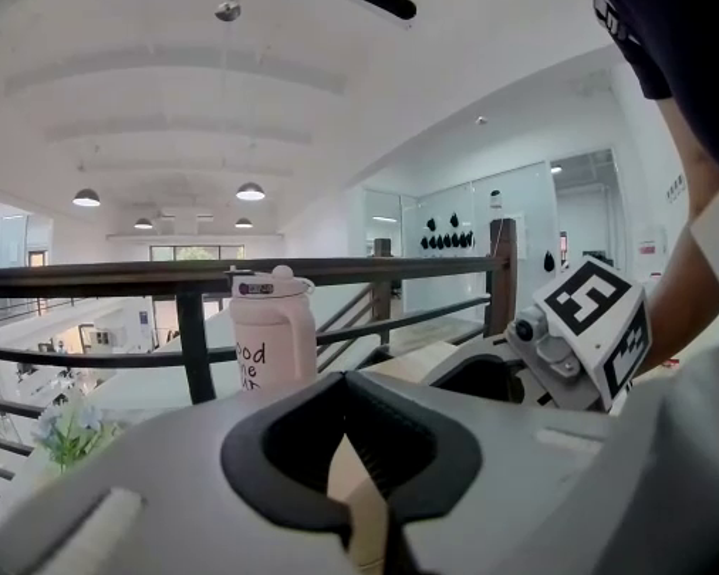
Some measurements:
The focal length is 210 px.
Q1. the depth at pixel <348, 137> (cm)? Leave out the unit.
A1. 277.8

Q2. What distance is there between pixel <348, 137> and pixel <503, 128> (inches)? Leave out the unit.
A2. 99.2

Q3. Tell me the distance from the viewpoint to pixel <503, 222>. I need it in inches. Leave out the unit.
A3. 51.0

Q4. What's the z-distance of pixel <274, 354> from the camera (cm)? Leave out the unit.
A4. 22.3

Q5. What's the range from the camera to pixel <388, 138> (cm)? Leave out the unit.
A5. 207.3

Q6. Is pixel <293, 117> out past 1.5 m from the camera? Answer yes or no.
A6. yes

